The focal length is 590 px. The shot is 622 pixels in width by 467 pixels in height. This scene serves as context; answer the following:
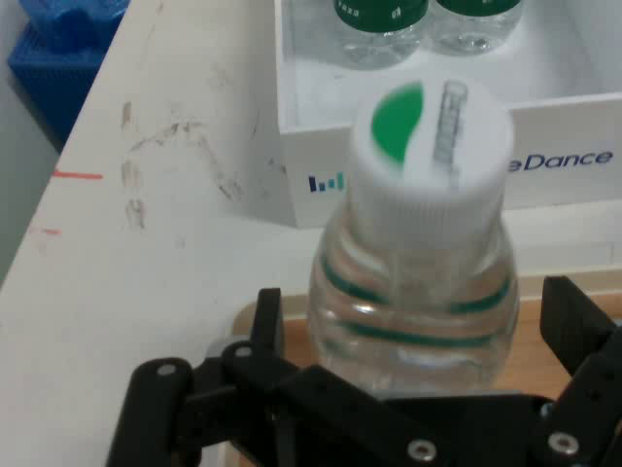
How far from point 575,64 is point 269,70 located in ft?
0.64

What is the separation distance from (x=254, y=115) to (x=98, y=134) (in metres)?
0.10

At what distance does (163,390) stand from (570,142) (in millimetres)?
232

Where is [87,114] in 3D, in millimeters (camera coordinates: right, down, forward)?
(-147, -78, 390)

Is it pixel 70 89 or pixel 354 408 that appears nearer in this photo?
pixel 354 408

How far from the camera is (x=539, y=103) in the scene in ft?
0.85

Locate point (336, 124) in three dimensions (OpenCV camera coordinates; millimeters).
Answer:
(11, -49, 264)

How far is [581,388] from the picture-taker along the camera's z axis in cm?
11.0

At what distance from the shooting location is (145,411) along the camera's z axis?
0.12 m

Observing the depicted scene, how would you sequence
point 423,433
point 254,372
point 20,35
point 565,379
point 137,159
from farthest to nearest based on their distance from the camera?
point 20,35, point 137,159, point 565,379, point 254,372, point 423,433

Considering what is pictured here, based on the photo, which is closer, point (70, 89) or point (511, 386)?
point (511, 386)

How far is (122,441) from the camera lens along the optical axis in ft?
0.35

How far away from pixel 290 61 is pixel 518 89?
0.14 meters

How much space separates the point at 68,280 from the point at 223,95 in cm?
15.4

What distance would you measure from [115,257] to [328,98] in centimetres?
16.3

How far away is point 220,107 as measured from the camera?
1.260 feet

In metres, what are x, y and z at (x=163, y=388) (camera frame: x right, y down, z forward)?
(-0.030, 0.032, 0.122)

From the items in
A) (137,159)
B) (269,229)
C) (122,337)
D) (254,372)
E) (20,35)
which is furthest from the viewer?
(20,35)

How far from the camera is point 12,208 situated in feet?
1.90

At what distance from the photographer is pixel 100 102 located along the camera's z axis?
15.56 inches

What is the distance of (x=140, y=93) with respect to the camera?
0.40 metres

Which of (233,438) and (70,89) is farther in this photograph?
(70,89)

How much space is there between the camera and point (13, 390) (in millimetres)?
290
